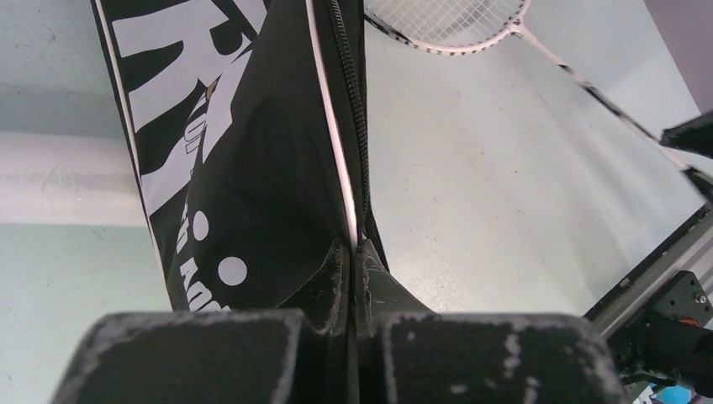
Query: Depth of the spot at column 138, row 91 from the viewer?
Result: Somewhere near 26.6cm.
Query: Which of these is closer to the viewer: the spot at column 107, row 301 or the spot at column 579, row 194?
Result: The spot at column 107, row 301 is closer.
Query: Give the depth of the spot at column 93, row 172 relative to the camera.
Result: About 29.5cm.
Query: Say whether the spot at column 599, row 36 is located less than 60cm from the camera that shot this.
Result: yes
